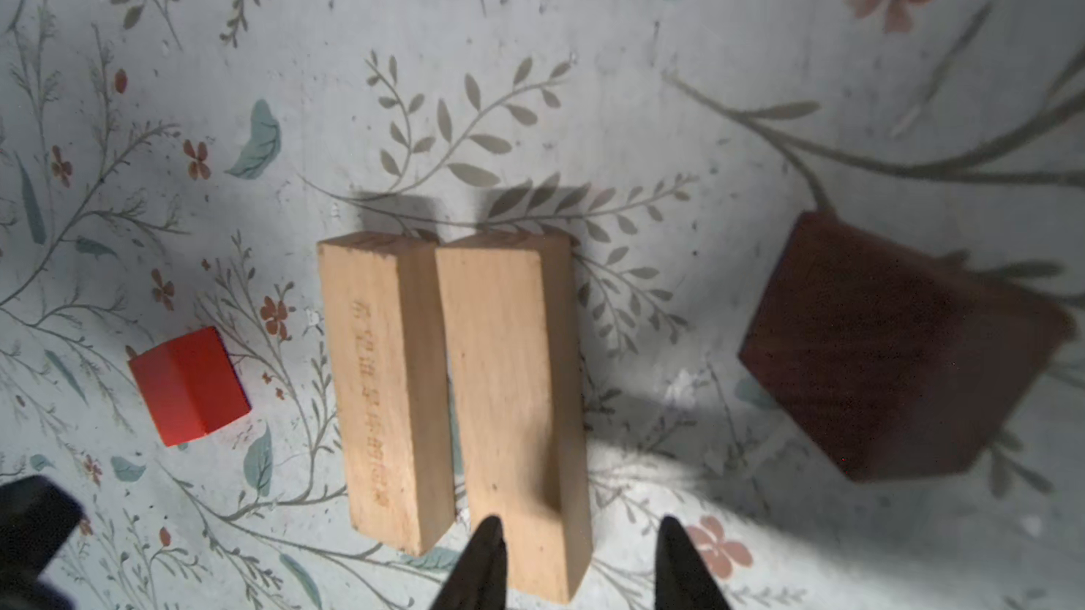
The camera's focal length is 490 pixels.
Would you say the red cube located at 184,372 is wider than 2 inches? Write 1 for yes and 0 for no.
0
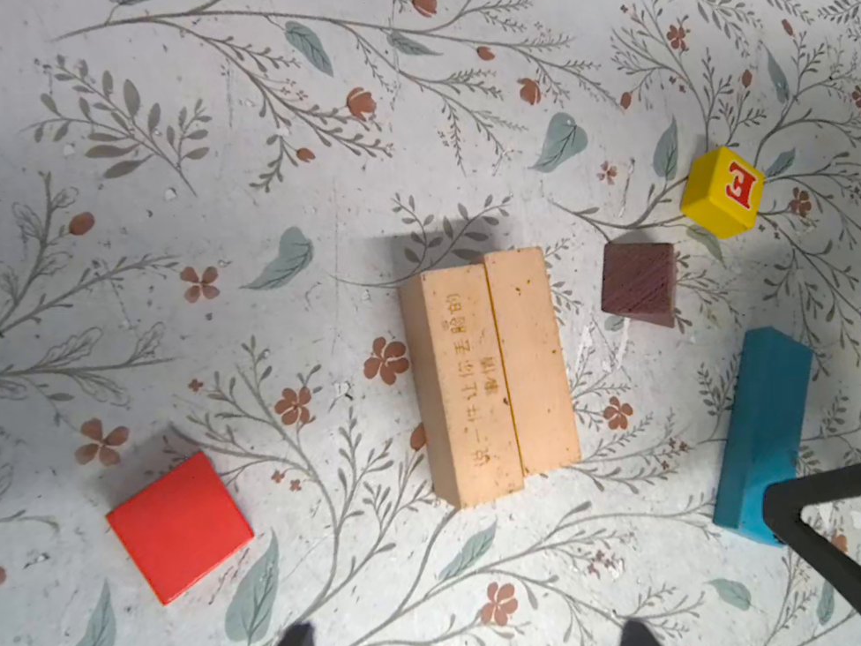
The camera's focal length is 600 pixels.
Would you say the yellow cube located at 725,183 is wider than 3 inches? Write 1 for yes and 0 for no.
0
